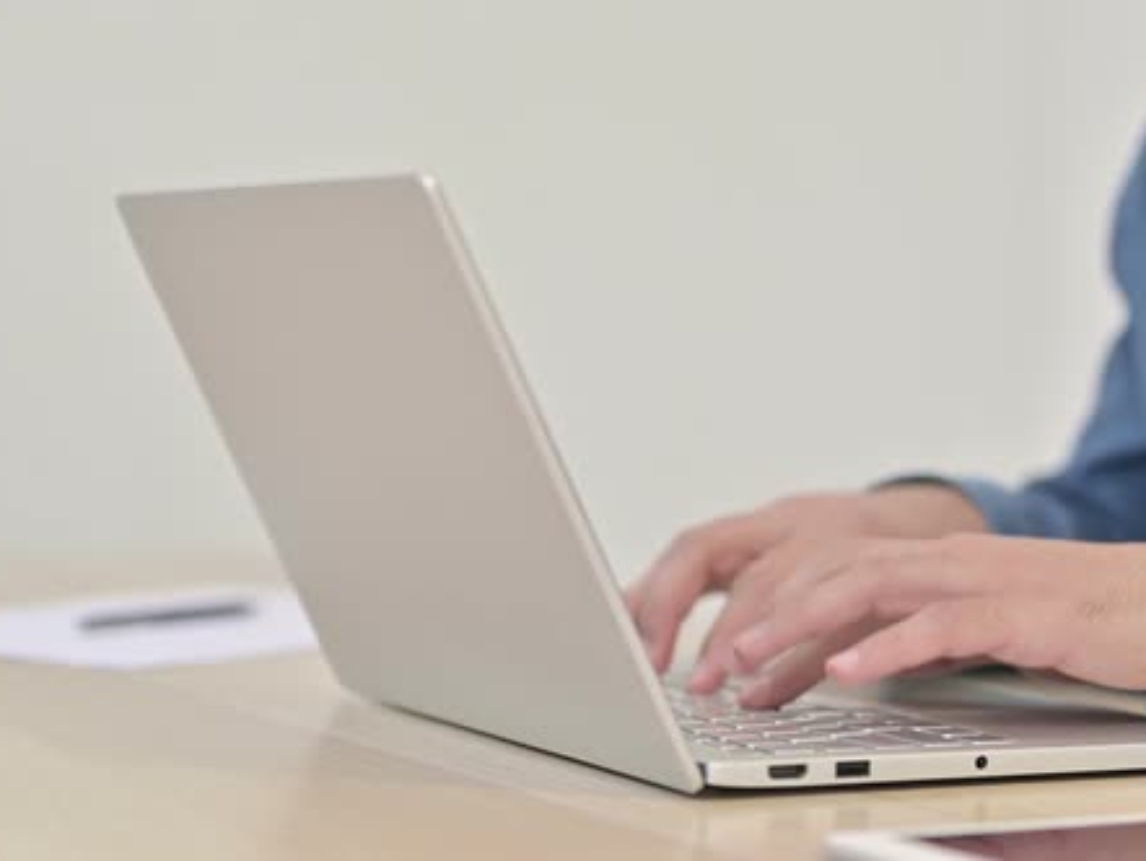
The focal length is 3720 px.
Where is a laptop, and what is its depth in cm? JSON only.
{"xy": [493, 509], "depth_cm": 123.3}
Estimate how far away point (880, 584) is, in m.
1.327
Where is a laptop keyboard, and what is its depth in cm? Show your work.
Location: (810, 727)
Opposite edges: (678, 719), (1002, 740)
Span in pixels = sqrt((1002 - 678)**2 + (740 - 719)**2) = 325 px
Physical span ~ 11.4 cm
Depth = focal length * physical span / span in pixels = 3720 * 11.4 / 325 = 130.5 cm
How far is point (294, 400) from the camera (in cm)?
134.8
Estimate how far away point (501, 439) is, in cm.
119.6
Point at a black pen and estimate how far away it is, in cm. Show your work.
Location: (167, 615)
Opposite edges: (79, 623), (252, 608)
Span in pixels = sqrt((252 - 79)**2 + (623 - 608)**2) = 174 px
Physical span ~ 8.2 cm
Depth = focal length * physical span / span in pixels = 3720 * 8.2 / 174 = 175.3 cm
